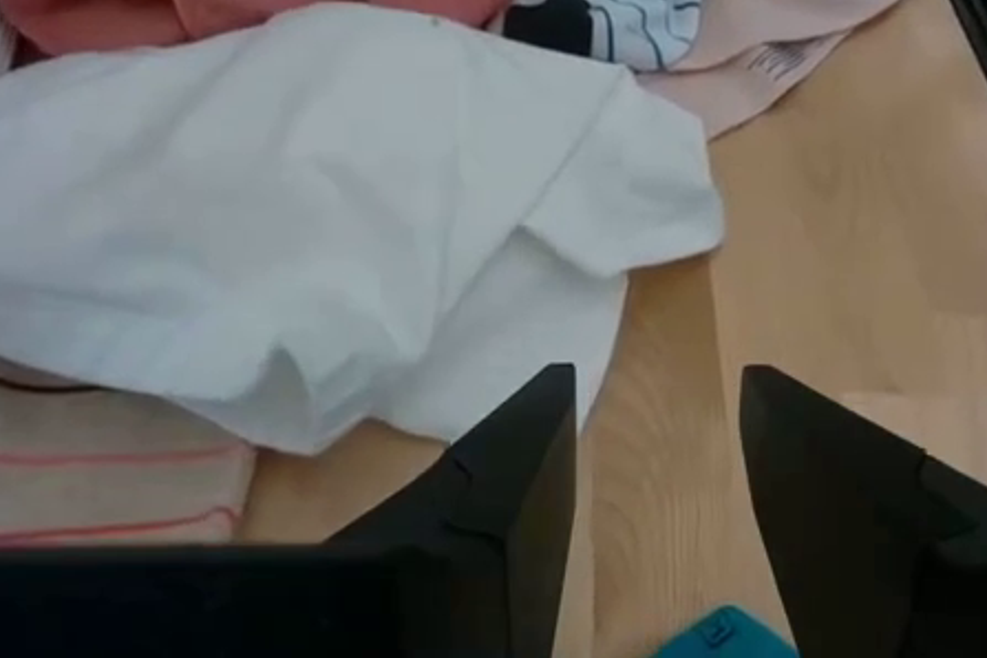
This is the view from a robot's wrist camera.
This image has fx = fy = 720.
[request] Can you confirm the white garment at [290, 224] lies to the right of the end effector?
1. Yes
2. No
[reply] 2
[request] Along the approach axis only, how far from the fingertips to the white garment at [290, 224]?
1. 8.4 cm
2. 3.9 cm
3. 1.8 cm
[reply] 1
